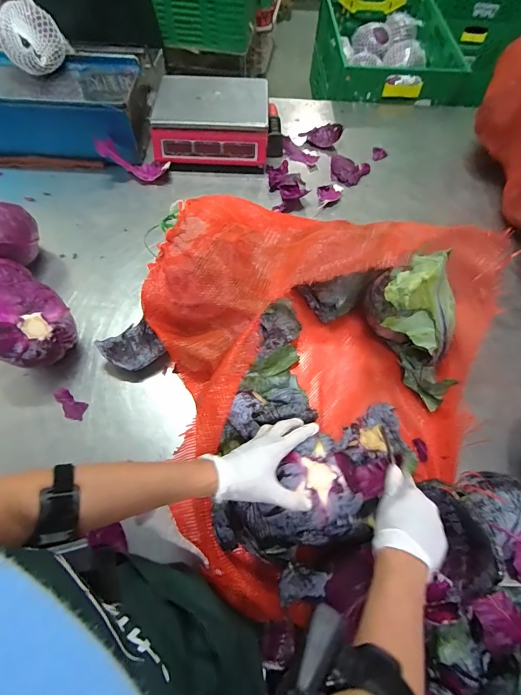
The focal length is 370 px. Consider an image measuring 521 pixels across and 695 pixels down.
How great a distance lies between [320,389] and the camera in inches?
27.27

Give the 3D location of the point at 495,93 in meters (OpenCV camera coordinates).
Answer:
(0.588, -0.637, 0.922)

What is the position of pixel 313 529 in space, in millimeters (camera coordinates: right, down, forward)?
(69, 239, 486)

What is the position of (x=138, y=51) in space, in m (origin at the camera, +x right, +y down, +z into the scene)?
(-0.325, -0.791, 0.985)

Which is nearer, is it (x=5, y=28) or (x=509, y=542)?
(x=509, y=542)

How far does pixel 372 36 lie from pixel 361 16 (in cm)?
17.8

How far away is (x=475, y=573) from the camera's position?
508 mm

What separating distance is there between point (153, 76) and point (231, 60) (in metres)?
1.154

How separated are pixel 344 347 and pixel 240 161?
1.903 ft

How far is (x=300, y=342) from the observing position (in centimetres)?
74.3

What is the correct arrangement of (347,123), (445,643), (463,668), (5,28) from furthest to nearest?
1. (347,123)
2. (5,28)
3. (463,668)
4. (445,643)

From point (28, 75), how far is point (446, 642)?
1440 millimetres

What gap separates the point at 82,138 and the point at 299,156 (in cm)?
56.7

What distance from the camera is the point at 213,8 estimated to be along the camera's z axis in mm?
1781

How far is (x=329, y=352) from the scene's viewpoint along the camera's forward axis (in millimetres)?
736

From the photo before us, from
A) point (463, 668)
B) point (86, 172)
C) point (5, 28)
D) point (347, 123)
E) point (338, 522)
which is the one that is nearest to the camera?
point (338, 522)

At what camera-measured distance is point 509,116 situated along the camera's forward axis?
0.885m

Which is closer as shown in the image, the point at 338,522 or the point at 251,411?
the point at 338,522

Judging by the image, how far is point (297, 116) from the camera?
1.102 metres

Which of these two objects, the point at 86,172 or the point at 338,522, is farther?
the point at 86,172

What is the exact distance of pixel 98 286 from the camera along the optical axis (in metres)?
0.809

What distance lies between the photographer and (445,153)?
1.066m

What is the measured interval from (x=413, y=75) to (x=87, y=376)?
1314 millimetres
